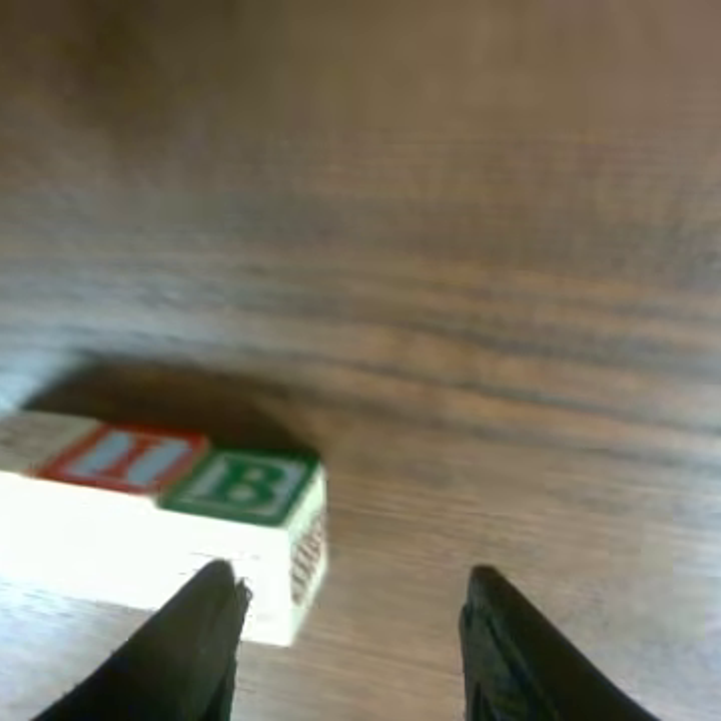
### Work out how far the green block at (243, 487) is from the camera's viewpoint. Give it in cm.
14.4 cm

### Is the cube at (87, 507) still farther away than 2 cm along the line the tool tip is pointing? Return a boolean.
True

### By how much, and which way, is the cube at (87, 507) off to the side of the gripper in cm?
5.6 cm to the left

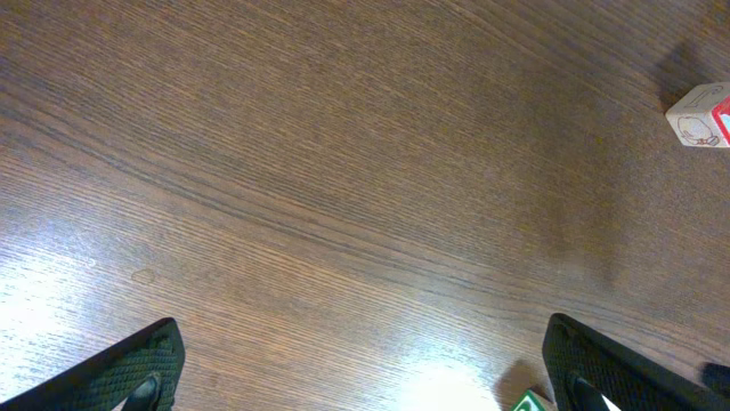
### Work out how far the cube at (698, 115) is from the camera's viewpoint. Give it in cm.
23.0 cm

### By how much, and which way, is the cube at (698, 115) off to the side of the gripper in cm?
21.0 cm to the right

